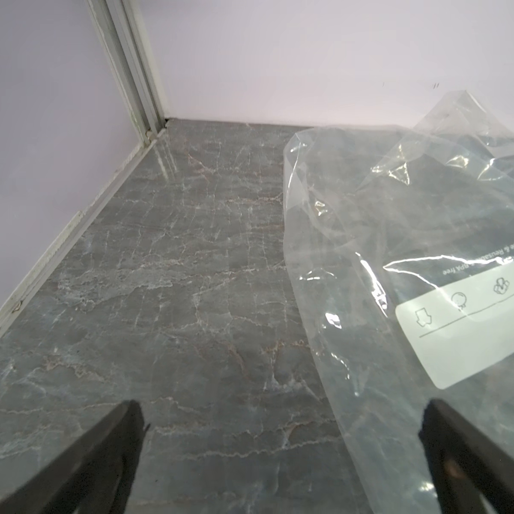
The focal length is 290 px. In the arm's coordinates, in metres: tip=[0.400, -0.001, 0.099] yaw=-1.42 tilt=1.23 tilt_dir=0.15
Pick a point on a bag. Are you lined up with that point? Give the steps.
Bag: pixel (488, 291)
Going straight down, the gripper lands at: (279, 470)
Offset right in the picture ≈ 0.161 m
Offset up in the picture ≈ 0.103 m
Picture right, in the arm's axes = (cos(yaw), sin(yaw)) = (cos(-1.42), sin(-1.42)) = (0.150, -0.989)
Picture up, in the arm's axes = (-sin(yaw), cos(yaw)) = (0.989, 0.150)
Move = offset right × picture right + offset up × picture up = 0.161 × (0.150, -0.989) + 0.103 × (0.989, 0.150) = (0.126, -0.144) m
Goal = tip + move = (0.400, -0.001) + (0.126, -0.144) = (0.526, -0.145) m
Distance to move = √(0.126² + (-0.144)²) = 0.191 m
Lined up (within 0.02 m)? 0.191 ≥ 0.02, so no
